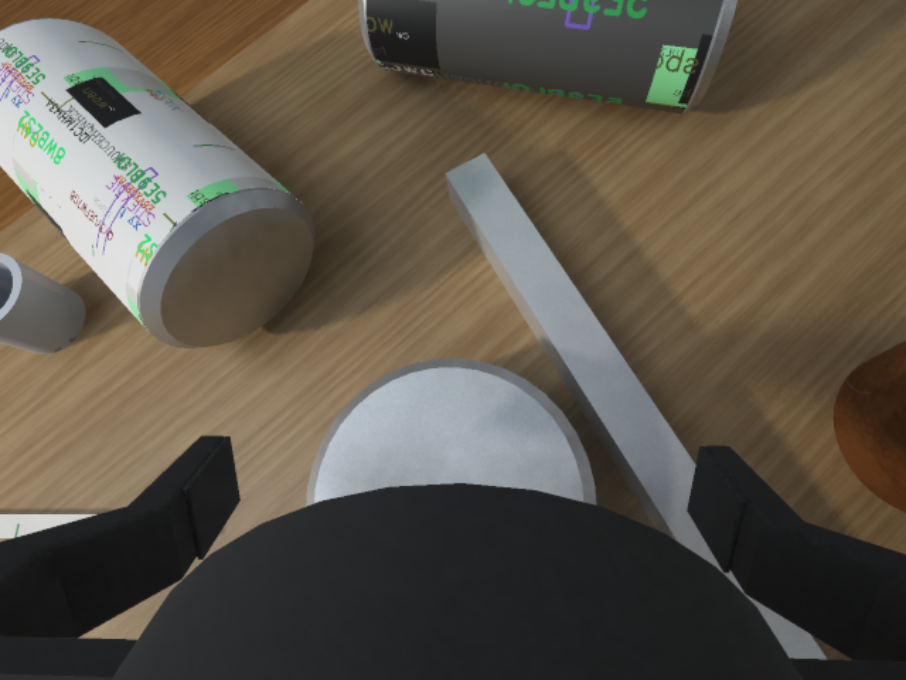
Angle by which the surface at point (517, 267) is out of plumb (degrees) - 90°
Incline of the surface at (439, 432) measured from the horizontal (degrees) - 0°
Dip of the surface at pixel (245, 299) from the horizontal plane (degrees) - 90°
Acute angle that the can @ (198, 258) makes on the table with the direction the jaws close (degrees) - 42°
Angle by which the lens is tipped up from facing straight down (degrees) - 19°
